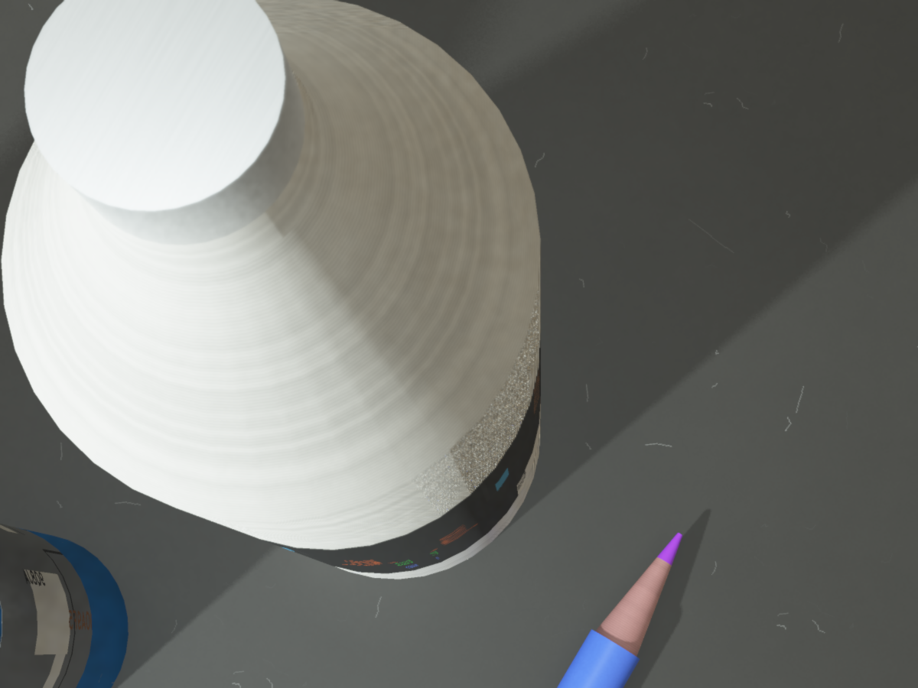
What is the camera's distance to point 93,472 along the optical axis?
0.49 metres

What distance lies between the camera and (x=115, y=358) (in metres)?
0.23

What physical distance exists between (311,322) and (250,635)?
28.0 centimetres

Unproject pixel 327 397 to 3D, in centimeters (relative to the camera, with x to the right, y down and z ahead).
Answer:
(-1.9, 0.8, 23.0)

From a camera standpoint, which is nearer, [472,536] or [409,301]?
[409,301]

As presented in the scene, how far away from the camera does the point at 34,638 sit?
0.39m

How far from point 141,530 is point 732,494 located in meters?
0.18

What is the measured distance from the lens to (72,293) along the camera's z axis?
0.739 ft

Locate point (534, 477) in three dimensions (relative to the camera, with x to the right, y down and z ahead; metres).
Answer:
(0.023, 0.040, 0.483)

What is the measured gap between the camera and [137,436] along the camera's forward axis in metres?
0.24

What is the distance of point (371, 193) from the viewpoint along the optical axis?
21.6cm

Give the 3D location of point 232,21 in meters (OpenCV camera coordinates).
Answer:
(-0.026, -0.037, 0.183)

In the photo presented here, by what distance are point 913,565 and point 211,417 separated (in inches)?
11.86

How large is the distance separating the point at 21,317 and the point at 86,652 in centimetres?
20.9

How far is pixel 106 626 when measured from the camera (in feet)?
1.50

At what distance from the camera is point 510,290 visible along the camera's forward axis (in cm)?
24.9

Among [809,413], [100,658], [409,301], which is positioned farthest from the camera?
[809,413]

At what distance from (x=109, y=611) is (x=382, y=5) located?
20.7cm

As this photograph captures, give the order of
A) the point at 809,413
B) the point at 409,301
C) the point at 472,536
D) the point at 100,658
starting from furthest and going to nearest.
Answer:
the point at 809,413, the point at 100,658, the point at 472,536, the point at 409,301

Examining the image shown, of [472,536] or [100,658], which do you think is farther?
[100,658]

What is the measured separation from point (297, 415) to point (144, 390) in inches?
0.88

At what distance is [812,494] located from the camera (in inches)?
18.83

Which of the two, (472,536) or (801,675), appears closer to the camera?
(472,536)
